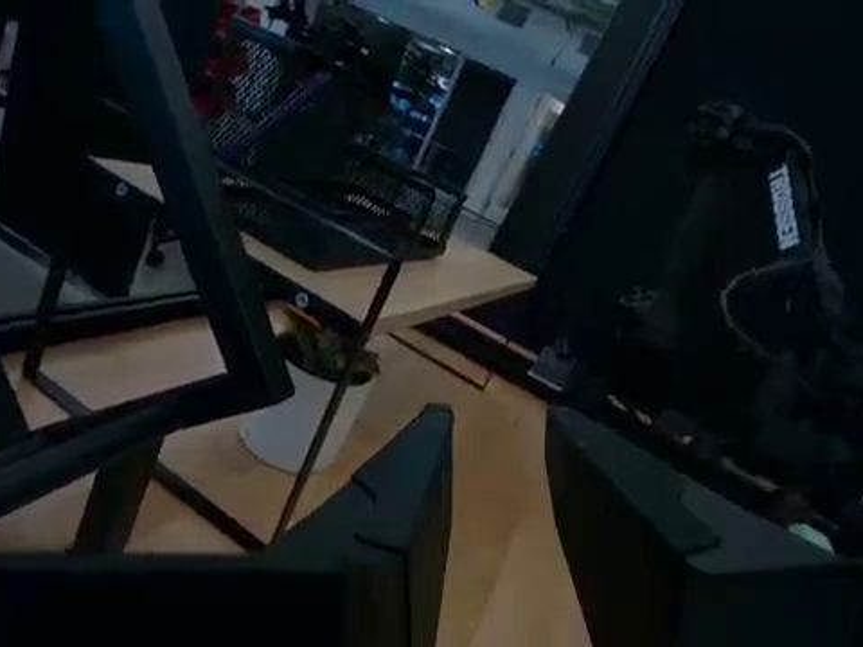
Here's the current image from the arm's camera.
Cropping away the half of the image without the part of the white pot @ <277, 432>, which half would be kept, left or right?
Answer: left
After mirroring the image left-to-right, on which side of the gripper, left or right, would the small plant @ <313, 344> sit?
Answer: right
